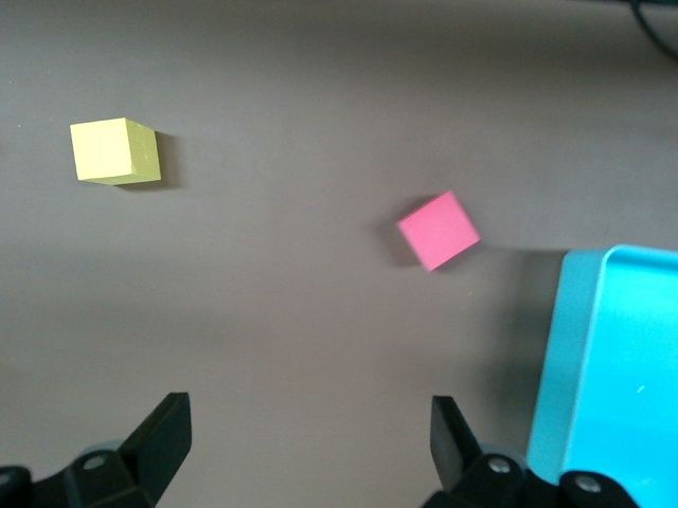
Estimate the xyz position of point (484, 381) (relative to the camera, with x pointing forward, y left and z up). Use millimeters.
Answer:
(485, -170, -150)

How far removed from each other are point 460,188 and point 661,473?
40.5 centimetres

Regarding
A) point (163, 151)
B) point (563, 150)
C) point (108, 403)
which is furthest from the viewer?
point (108, 403)

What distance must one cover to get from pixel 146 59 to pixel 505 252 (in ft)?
1.576

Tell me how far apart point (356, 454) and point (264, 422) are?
0.121m

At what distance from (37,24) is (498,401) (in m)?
0.715

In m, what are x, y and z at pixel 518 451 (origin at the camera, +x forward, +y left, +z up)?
(0.489, -0.213, -0.236)

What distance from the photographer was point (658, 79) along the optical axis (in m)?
0.445

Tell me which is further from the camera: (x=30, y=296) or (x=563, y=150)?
(x=30, y=296)

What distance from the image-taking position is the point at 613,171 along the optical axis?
1.494ft

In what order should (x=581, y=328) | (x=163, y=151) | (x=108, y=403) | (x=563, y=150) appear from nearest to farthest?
1. (x=581, y=328)
2. (x=563, y=150)
3. (x=163, y=151)
4. (x=108, y=403)

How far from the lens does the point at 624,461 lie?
475 mm

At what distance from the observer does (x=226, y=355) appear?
506 millimetres

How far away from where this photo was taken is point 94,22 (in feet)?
1.593

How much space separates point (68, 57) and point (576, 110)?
599 mm

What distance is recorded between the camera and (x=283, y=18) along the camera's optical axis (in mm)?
469

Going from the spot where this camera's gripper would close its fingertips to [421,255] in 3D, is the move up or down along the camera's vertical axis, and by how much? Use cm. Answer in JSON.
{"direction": "up", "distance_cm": 6.0}

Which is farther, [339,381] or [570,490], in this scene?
[339,381]

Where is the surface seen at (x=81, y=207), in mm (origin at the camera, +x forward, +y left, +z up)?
(505, 324, 59)

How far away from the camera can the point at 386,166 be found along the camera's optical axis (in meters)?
0.474

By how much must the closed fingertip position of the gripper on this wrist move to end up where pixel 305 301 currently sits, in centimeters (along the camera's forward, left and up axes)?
(32.9, 3.2, 0.5)

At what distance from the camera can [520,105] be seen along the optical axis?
45.7 cm

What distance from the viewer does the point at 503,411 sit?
0.487m

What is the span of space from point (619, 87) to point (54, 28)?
0.660m

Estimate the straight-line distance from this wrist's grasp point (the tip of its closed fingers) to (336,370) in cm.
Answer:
34.3

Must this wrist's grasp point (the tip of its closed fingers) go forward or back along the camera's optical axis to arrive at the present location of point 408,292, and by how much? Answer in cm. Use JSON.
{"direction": "forward", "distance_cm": 32.0}
